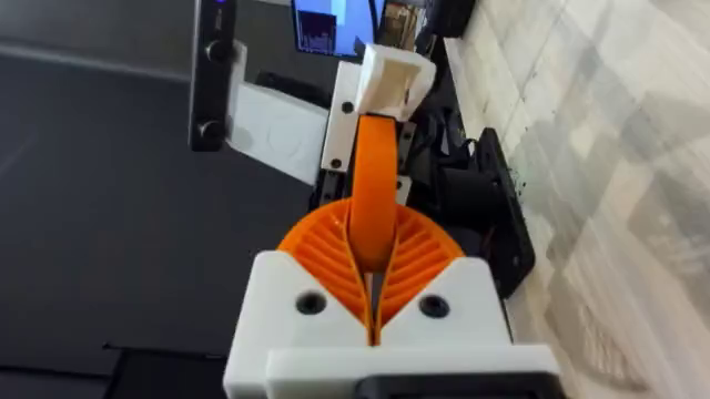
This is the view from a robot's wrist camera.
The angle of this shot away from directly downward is 86 deg.
